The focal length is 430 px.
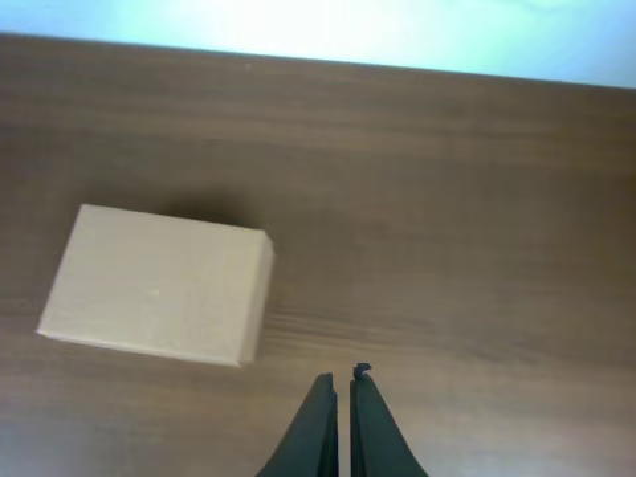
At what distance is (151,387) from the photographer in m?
0.512

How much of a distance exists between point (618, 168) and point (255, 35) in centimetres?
56.3

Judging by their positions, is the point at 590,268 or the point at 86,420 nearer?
the point at 86,420

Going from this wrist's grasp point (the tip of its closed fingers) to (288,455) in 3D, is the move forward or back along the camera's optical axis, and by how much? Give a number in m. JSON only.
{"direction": "back", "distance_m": 0.033}

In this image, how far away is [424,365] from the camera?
0.512 m

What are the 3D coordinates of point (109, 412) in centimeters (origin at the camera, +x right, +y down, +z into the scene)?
(-23.7, 19.9, 50.4)

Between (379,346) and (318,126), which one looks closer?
(379,346)

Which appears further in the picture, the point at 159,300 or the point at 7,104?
the point at 7,104

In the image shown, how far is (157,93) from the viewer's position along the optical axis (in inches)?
25.57

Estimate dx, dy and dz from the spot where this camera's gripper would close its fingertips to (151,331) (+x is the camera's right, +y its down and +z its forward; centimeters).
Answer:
(-16.7, 5.6, 33.4)

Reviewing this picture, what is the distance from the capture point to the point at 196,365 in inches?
20.44

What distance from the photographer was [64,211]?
588mm

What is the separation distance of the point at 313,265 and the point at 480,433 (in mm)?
282

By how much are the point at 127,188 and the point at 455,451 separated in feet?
1.740

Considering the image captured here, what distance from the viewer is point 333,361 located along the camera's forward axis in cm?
51.7

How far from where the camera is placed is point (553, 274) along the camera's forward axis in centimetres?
54.6

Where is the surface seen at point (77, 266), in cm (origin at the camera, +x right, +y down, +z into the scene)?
(-24.6, 2.9, 45.7)

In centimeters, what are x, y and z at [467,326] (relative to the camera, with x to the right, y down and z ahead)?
(18.7, 11.0, 52.6)

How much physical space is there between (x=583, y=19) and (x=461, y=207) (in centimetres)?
29.2

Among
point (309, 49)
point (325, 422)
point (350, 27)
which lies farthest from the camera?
point (309, 49)

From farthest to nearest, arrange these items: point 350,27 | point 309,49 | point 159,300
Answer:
point 309,49, point 350,27, point 159,300

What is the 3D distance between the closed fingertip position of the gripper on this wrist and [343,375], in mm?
436

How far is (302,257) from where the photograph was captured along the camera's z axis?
1.838 ft

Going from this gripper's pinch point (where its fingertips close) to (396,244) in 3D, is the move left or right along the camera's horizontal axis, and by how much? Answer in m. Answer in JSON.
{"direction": "right", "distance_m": 0.099}

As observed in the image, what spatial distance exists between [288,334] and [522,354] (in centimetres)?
29.0

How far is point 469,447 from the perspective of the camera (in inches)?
18.96

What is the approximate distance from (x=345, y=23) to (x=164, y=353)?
47.4 cm
